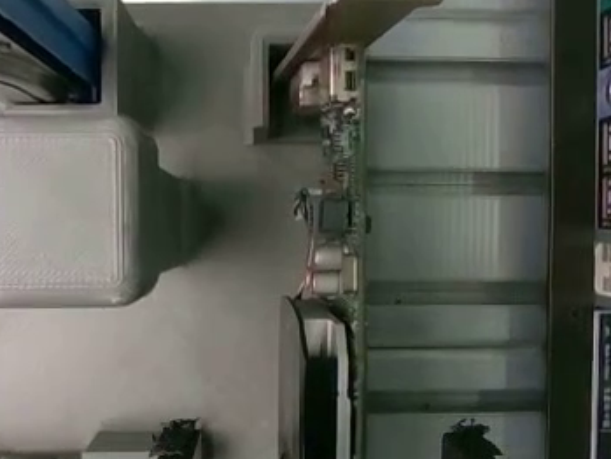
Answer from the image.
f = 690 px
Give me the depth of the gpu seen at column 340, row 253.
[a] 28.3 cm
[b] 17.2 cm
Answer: [b] 17.2 cm
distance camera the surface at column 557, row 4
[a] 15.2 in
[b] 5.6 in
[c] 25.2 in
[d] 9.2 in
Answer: [d] 9.2 in
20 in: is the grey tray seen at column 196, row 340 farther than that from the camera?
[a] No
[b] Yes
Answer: [a] No
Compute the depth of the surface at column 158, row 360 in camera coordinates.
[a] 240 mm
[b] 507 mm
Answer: [a] 240 mm
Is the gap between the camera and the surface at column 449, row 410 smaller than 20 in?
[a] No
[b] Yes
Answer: [b] Yes
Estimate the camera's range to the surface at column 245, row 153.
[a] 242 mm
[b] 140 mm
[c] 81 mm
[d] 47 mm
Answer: [a] 242 mm
